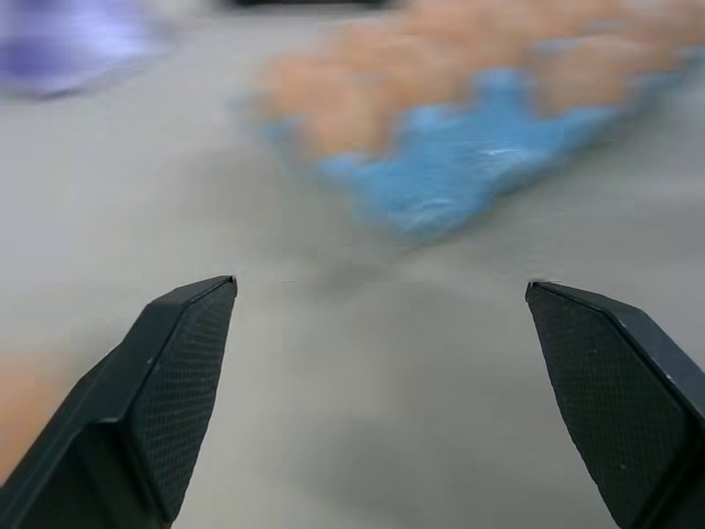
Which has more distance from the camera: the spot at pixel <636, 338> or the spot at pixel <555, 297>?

spot at pixel <555, 297>

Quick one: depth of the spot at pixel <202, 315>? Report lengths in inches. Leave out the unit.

3.2

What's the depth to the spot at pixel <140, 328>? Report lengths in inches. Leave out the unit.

2.7

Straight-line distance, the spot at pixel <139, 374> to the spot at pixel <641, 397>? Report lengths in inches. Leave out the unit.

2.9

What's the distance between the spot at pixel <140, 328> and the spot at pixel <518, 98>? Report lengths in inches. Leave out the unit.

7.1

